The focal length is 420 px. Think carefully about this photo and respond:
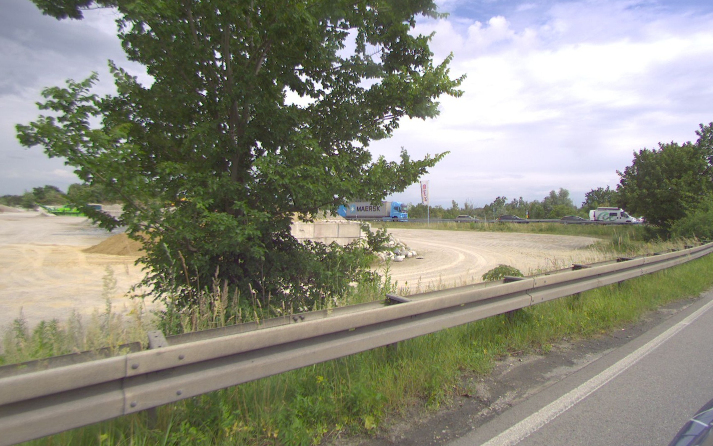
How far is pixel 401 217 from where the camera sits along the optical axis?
3065 inches

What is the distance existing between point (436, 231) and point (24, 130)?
55.7 m

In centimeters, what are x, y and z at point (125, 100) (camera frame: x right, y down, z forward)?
(-302, -154, 553)

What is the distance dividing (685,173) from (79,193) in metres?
40.0

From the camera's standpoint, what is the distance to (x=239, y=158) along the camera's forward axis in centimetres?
599

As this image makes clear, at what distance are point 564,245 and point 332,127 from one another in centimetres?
3817

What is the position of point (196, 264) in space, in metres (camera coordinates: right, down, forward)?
(-1.76, 0.44, 4.67)

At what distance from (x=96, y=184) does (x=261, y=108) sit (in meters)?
2.01

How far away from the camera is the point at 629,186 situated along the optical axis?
112ft

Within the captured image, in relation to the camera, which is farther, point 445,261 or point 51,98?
point 445,261

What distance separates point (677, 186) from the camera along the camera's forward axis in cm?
3049

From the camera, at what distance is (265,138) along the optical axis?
210 inches

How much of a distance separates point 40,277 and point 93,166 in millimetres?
20144

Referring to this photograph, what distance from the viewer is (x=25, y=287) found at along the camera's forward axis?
684 inches

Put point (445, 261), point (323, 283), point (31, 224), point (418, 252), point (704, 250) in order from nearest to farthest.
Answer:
point (704, 250) < point (323, 283) < point (445, 261) < point (418, 252) < point (31, 224)

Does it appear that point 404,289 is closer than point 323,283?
Yes

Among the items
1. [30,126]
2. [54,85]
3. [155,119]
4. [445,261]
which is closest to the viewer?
[30,126]

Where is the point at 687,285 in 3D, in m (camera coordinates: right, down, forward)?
(6.51, 1.17, 8.06)

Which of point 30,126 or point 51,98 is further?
point 51,98

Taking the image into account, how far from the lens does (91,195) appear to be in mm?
4317

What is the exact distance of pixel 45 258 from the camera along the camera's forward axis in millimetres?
25778

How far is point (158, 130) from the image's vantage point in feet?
20.2

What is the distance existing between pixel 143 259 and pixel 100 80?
1.74m
